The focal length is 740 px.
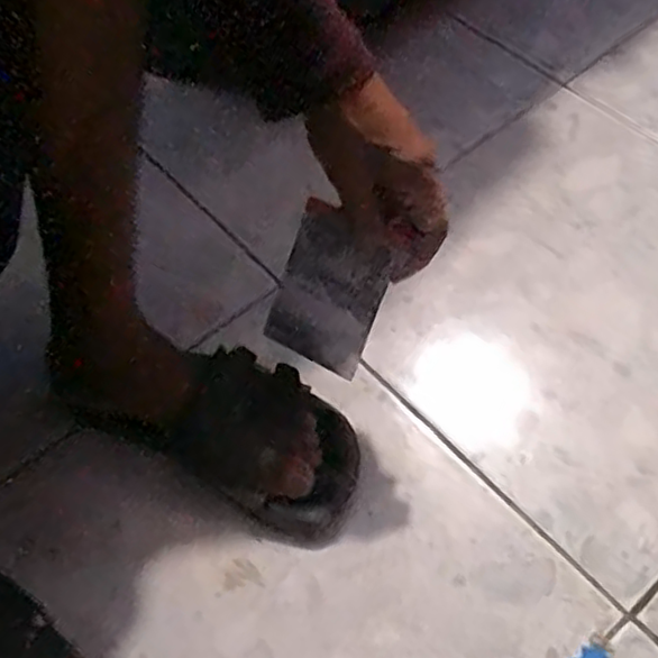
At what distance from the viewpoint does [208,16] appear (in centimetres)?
43.4

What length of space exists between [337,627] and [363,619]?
19 mm

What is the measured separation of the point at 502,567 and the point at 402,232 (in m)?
0.262

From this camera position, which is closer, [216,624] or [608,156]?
[216,624]

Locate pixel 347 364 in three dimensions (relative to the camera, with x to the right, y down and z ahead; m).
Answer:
(0.013, 0.024, 0.495)

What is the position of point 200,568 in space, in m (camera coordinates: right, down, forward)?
(-0.096, 0.180, 0.552)

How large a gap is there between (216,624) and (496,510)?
22.6 cm

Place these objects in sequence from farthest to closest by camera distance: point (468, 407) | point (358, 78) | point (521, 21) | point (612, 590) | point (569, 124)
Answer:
point (521, 21), point (569, 124), point (468, 407), point (612, 590), point (358, 78)

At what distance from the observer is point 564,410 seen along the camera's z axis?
0.606 metres

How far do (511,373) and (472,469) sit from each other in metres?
0.097

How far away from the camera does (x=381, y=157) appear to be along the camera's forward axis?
0.439m

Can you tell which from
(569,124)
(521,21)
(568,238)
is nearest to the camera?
(568,238)

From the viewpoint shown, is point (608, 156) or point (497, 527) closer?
point (497, 527)

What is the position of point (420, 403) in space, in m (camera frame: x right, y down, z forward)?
(0.078, 0.064, 0.624)

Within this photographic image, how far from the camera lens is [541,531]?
1.805 feet

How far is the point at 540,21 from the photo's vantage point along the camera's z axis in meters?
0.867

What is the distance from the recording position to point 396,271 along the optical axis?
1.541 feet

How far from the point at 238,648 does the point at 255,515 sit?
9.4cm

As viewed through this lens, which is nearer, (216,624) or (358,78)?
(358,78)

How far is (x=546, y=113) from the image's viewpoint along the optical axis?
2.600 ft

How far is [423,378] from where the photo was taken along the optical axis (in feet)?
2.097

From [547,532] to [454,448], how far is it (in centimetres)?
9.7

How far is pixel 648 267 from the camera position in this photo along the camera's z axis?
676 millimetres
